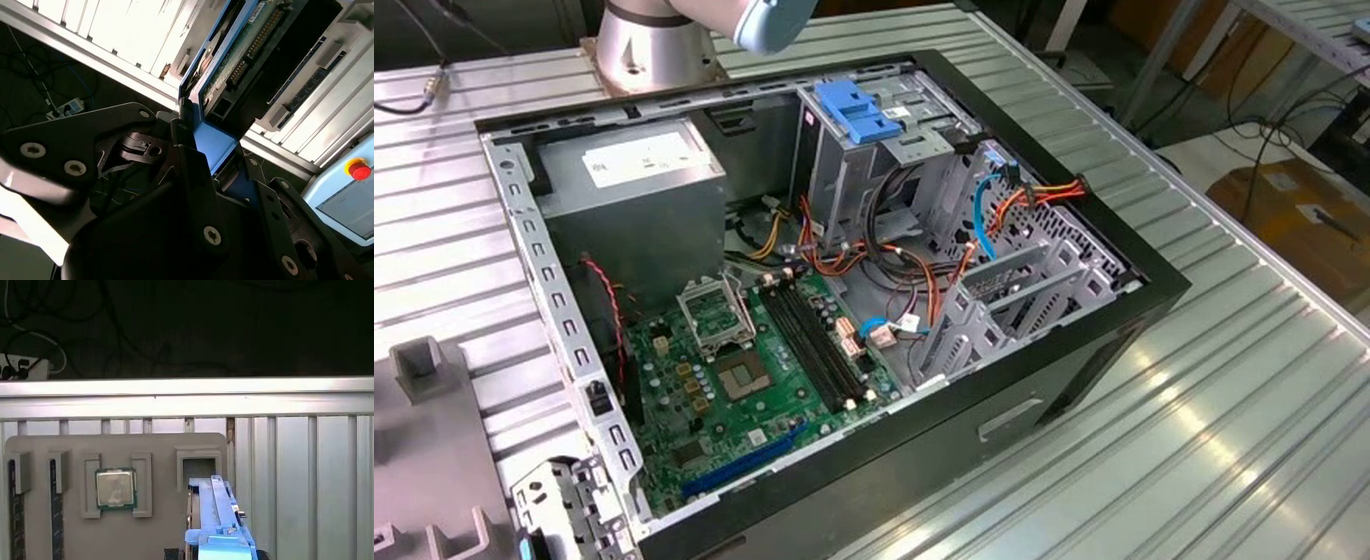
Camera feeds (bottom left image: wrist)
Which lies at a shorter distance from the camera: the power strip at [12, 364] or the grey fixture tray at [77, 549]?
Answer: The grey fixture tray.
How wide does the processor chip at [117, 488] measure?
Answer: 1.4 inches.
Can you tell how far the processor chip at [117, 488] is from the camera?
Answer: 14.1 inches.
